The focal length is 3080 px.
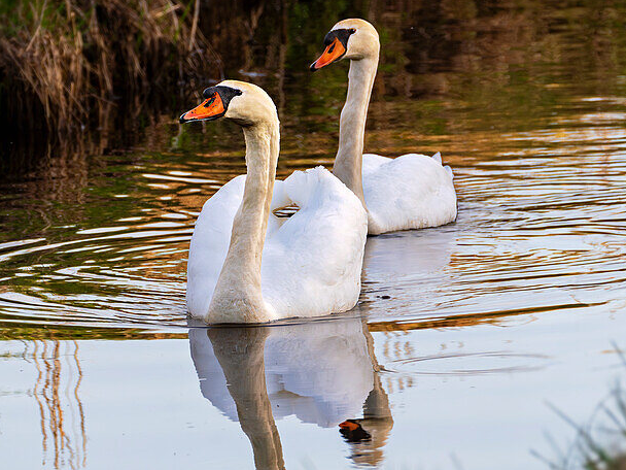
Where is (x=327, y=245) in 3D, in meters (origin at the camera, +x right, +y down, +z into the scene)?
(0.07, 0.05, 15.32)

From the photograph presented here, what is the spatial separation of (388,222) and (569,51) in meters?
11.4

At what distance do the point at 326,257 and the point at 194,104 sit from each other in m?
13.3

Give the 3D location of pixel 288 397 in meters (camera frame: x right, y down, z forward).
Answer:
(-0.10, 0.67, 12.81)

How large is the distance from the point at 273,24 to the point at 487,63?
7036 mm

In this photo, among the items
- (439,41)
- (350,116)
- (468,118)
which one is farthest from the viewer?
(439,41)

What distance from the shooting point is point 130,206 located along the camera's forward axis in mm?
20493

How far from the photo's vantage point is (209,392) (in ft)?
42.8

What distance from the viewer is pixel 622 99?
1003 inches

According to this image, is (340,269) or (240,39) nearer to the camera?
(340,269)

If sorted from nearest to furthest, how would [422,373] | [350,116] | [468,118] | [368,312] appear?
[422,373]
[368,312]
[350,116]
[468,118]

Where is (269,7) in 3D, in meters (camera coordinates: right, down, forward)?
(-0.56, -2.90, 39.34)

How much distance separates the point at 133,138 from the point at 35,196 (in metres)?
4.04

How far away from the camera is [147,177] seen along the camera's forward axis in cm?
2240

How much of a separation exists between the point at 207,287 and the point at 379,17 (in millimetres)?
21503

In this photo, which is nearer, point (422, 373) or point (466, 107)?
point (422, 373)

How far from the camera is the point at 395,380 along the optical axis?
1295cm

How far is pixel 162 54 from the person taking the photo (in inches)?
1128

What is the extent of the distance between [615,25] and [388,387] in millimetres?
20708

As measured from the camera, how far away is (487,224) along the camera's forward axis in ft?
62.6

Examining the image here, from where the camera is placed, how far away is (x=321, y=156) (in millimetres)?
22805

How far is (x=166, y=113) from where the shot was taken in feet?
90.3

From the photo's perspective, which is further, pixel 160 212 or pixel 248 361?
pixel 160 212
